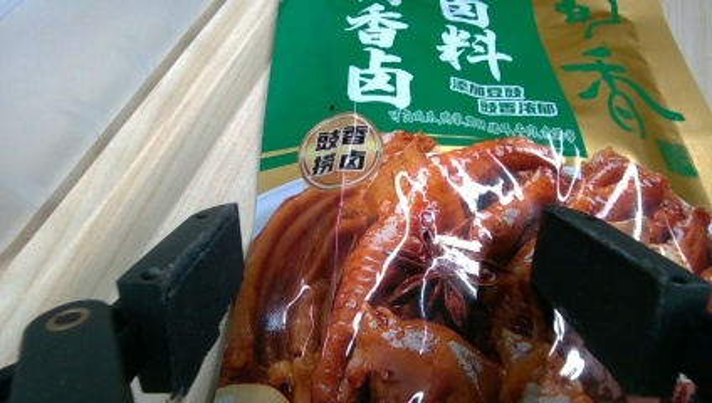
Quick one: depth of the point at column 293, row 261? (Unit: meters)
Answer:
0.098 meters
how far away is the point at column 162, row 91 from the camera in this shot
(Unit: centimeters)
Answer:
12.5 centimeters
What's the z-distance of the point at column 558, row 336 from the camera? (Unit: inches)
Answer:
3.1 inches
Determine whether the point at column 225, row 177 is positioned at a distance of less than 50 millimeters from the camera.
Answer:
no
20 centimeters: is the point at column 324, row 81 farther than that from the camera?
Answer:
no
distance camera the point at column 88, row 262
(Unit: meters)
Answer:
0.100 meters
